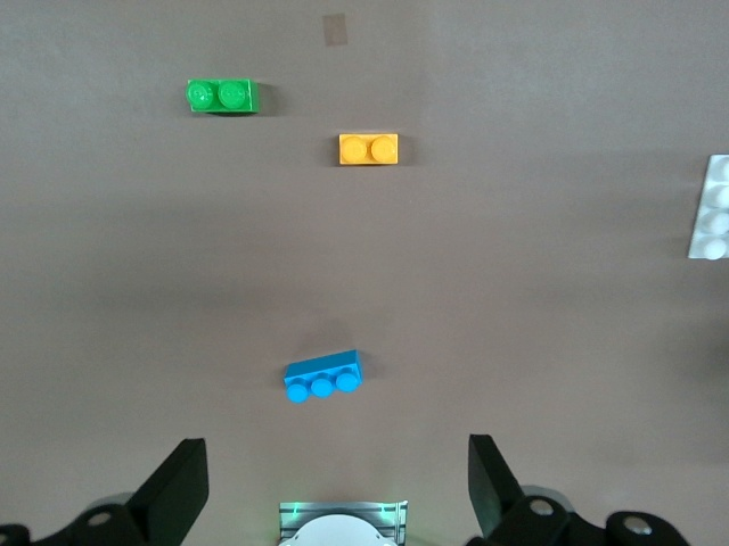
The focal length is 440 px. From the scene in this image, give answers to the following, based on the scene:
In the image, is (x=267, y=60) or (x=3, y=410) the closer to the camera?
(x=267, y=60)

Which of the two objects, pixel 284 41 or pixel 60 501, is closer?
pixel 284 41

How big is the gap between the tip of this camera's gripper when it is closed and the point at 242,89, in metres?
0.385

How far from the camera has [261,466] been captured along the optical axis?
648 mm

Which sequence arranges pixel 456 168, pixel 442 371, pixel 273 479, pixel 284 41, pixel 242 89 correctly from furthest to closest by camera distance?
pixel 273 479 → pixel 442 371 → pixel 456 168 → pixel 284 41 → pixel 242 89

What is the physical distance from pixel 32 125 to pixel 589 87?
62.2cm

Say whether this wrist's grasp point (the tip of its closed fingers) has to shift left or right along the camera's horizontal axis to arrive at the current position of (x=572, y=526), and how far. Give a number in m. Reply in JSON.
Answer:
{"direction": "right", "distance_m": 0.057}

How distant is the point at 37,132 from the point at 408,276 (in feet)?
1.494

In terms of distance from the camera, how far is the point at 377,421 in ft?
2.057

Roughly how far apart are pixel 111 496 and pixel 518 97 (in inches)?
31.00

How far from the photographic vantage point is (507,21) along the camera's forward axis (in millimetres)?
465

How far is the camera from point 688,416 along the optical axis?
638 mm

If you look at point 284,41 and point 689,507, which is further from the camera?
point 689,507

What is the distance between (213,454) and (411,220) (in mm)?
442

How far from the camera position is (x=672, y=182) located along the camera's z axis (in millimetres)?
525

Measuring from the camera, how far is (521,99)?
491mm

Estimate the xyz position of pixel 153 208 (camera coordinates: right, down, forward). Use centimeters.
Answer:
(-25.5, -8.2, 52.1)

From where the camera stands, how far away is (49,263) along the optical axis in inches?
21.19

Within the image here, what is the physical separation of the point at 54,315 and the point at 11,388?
0.134 metres

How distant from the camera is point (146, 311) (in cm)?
56.3

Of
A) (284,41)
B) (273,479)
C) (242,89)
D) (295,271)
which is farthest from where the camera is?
(273,479)

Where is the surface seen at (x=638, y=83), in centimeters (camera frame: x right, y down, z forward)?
(30.2, -21.8, 48.9)

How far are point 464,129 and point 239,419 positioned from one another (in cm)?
48.4

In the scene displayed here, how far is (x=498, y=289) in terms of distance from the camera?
56.5 cm

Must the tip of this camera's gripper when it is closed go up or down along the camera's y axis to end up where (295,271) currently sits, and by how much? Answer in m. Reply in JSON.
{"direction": "up", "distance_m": 0.071}

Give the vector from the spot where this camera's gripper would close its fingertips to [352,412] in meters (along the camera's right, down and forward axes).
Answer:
(-0.012, 0.127, 0.457)

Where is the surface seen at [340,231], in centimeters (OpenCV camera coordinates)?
(-3.4, -5.6, 53.5)
